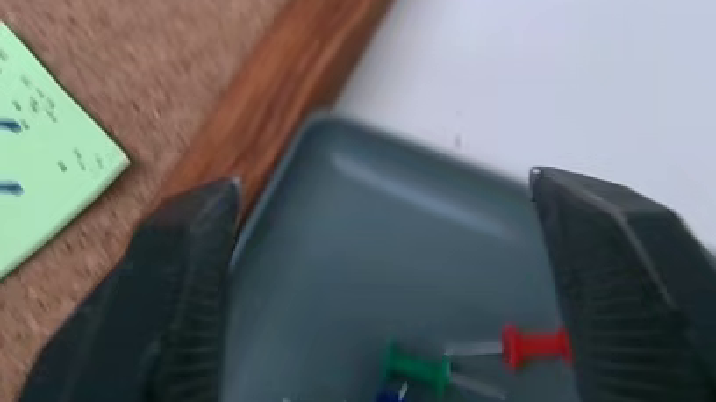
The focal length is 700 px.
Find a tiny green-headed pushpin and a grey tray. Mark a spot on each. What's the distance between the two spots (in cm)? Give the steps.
Tiny green-headed pushpin: at (432, 371), depth ≈ 12.9 cm
Grey tray: at (441, 229), depth ≈ 14.2 cm
Gap in the image plane ≈ 2.5 cm
Depth gap = 14.2 − 12.9 = 1.3 cm
Distance = √(gap in the image plane² + depth gap²) = √(2.5² + 1.3²) = 2.8 cm
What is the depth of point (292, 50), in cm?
15.5
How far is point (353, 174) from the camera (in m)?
0.15
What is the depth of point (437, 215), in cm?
14.4
